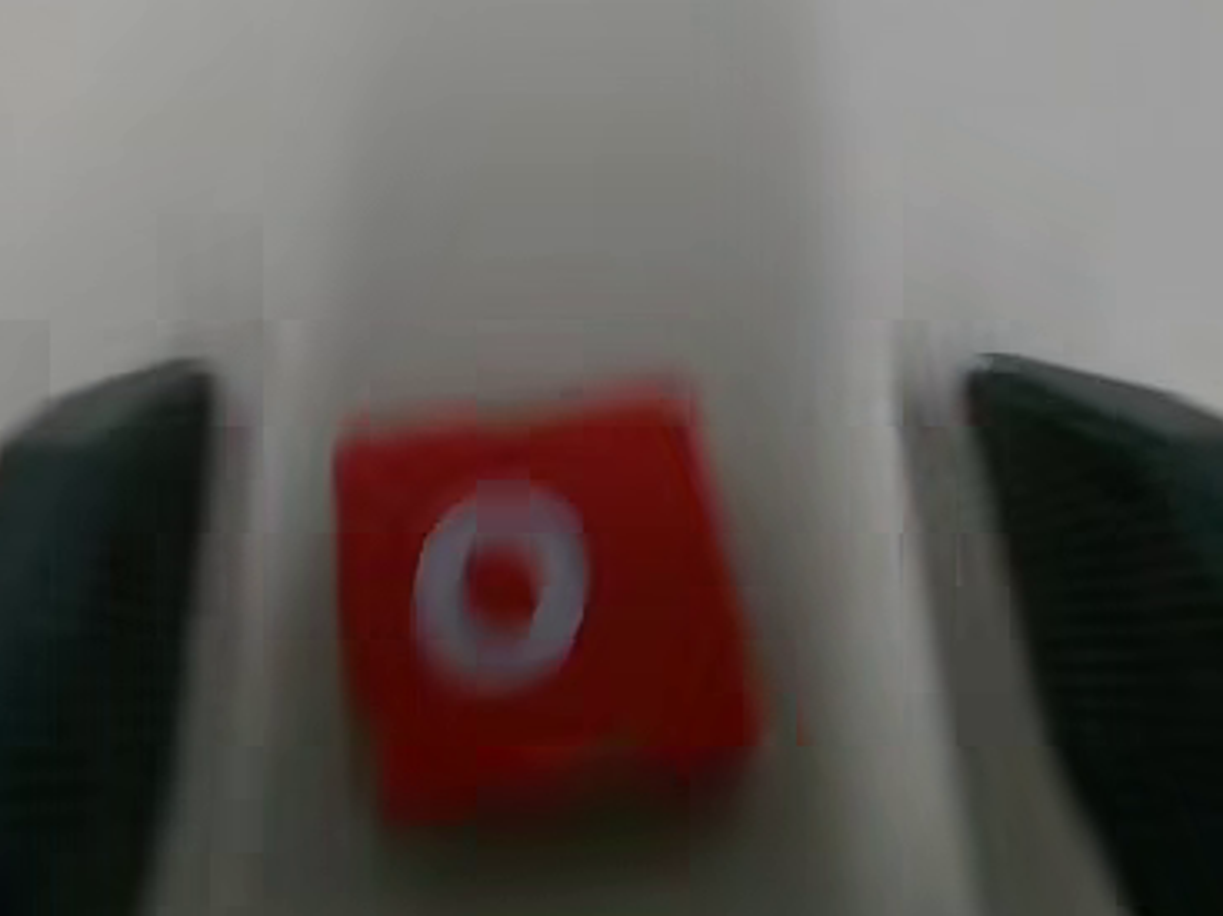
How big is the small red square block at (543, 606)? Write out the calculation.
Real size ≈ 2.7 cm
Edges: (344, 636), (730, 579)
Size in the image = √((730 - 344)² + (636 - 579)²) = 390 px
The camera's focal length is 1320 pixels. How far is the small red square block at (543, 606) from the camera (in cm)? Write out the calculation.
Distance = focal length × real size / size in the image = 1320 × 2.7 / 390 = 9.1 cm
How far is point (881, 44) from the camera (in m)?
0.122
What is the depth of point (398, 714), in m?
0.089
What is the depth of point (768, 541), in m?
0.098
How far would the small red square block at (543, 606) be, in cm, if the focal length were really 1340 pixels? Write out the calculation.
Distance = focal length × real size / size in the image = 1340 × 2.7 / 390 = 9.3 cm
